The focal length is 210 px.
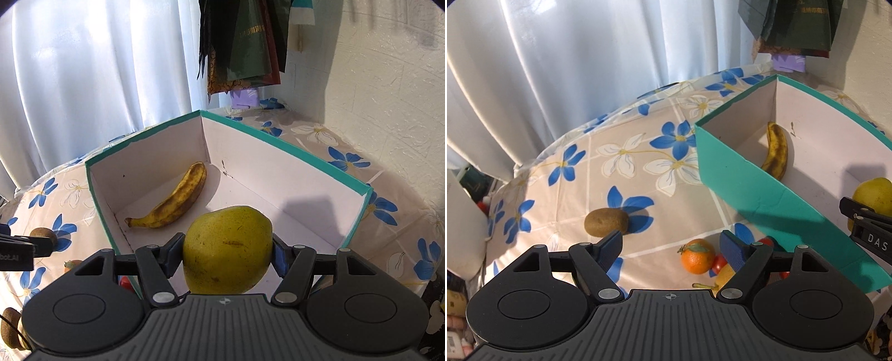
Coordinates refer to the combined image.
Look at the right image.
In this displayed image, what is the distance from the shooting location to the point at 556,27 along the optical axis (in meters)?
0.295

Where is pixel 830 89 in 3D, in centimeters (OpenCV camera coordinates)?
(45.2, -26.7, 41.1)

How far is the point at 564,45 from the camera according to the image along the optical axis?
337 millimetres

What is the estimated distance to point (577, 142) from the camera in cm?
44.4

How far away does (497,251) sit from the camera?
1.011 feet

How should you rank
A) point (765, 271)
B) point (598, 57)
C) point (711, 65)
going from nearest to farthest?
point (765, 271)
point (598, 57)
point (711, 65)

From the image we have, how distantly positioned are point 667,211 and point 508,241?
13.20 inches

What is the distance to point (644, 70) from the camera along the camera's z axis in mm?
484

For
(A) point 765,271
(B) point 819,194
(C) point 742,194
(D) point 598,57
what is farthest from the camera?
(D) point 598,57

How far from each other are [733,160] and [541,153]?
483mm

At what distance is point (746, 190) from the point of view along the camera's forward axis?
8.81 inches

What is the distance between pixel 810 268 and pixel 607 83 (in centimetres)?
54.3

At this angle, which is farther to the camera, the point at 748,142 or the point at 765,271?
the point at 748,142

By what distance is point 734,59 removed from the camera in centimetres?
53.9

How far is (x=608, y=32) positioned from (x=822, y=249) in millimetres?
548

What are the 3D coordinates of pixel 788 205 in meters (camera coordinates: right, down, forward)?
(0.113, 0.021, 0.175)

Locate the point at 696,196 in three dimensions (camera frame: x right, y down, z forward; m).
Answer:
(0.039, 0.019, 0.307)

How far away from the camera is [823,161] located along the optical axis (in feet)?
0.969

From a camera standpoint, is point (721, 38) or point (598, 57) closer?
point (598, 57)

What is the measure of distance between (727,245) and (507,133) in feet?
1.732

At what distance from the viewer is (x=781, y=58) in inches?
14.29

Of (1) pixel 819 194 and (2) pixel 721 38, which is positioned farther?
(2) pixel 721 38

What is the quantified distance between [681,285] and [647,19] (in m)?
0.535
